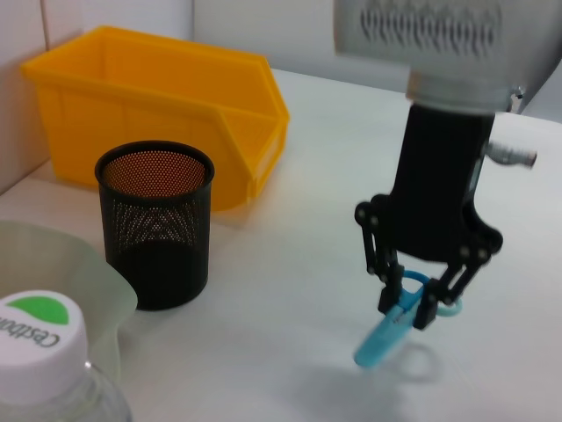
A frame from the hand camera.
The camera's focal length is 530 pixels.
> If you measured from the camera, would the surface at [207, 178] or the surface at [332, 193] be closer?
the surface at [207, 178]
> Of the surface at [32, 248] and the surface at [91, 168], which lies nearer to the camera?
the surface at [32, 248]
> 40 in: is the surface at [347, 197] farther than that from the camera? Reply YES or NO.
NO
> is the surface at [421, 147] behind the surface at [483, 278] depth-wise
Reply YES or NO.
NO
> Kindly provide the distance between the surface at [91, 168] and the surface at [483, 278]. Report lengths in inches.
14.9 in
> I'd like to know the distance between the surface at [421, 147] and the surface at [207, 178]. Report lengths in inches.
6.5 in
